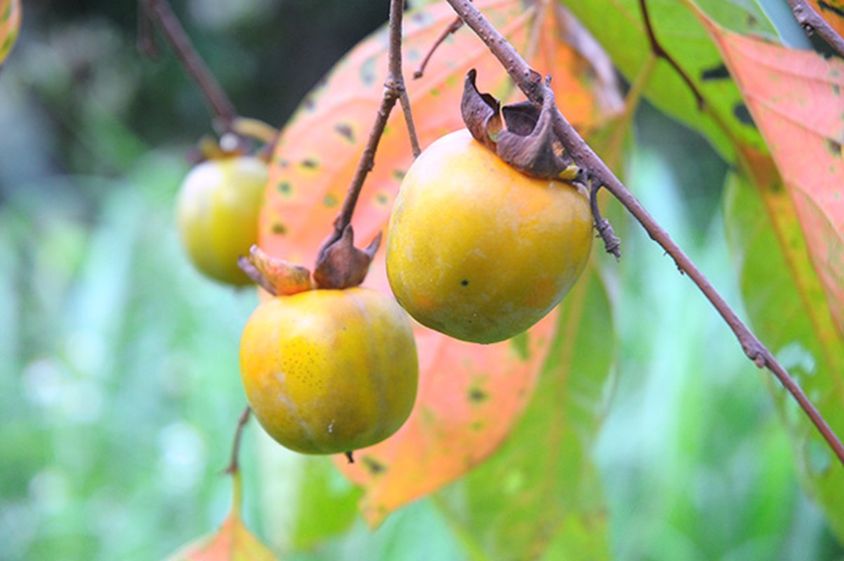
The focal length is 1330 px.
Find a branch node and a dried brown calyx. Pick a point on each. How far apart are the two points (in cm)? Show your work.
Branch node: pixel (603, 224), depth ≈ 29.8 cm
Dried brown calyx: pixel (324, 275), depth ≈ 36.1 cm
Offset in the image plane ≈ 6.8 cm
Depth offset = 36.1 - 29.8 = 6.3 cm
Distance = √(offset in the image plane² + depth offset²) = √(6.8² + 6.3²) = 9.3 cm
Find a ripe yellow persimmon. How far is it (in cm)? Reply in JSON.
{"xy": [483, 241], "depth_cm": 30.2}
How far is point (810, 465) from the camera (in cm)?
48.2
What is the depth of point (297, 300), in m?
0.356
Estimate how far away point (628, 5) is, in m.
0.457
